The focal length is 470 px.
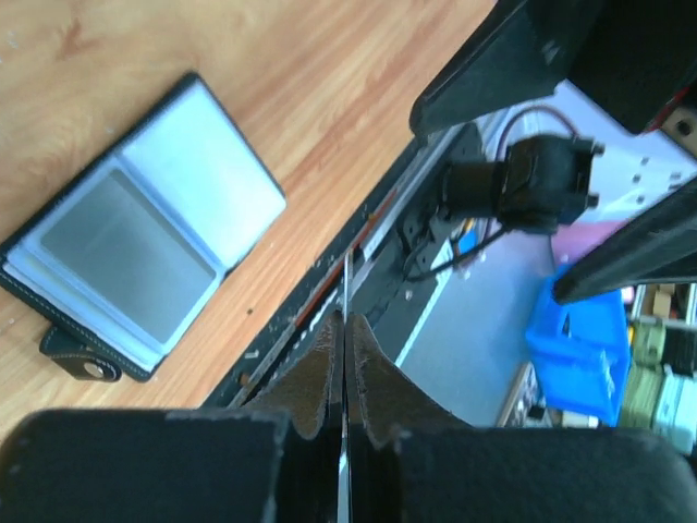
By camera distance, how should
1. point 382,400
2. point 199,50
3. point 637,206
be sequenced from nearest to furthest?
point 382,400, point 199,50, point 637,206

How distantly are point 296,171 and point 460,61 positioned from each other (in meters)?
0.216

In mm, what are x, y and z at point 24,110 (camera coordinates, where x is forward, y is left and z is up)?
(219, 151, 70)

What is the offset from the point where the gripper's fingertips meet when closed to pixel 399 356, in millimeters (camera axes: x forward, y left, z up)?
(321, -52, -76)

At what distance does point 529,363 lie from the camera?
2.485ft

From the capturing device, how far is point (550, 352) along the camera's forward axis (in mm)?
730

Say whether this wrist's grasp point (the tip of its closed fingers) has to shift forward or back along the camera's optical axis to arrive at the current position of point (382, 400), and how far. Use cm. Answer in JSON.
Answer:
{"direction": "back", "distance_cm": 6.9}

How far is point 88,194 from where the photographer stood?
0.231 metres

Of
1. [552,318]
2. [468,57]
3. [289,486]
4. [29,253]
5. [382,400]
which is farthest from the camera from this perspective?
[552,318]

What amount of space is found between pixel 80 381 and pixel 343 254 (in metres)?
0.224

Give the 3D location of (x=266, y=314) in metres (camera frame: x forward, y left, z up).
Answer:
(0.340, 0.059, -0.038)

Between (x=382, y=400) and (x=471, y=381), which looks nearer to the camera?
(x=382, y=400)

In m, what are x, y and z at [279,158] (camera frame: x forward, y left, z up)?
(0.339, 0.050, 0.074)

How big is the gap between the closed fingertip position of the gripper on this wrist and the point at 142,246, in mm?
154

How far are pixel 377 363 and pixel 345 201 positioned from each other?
1.010 ft

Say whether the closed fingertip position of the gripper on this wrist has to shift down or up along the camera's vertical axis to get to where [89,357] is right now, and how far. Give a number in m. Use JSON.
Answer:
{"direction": "down", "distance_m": 0.025}

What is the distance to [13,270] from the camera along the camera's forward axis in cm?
21.3

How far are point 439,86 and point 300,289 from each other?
237 mm

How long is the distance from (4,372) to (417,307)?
1.177ft

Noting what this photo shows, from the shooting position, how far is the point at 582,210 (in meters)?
0.413

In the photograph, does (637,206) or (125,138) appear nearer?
(125,138)

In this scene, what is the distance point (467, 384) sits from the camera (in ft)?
1.961

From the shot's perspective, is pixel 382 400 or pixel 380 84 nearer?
pixel 382 400

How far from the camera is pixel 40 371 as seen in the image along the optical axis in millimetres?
230

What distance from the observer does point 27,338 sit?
0.737 ft

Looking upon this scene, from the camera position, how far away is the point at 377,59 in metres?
0.420

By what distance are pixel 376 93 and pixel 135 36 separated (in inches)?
8.63
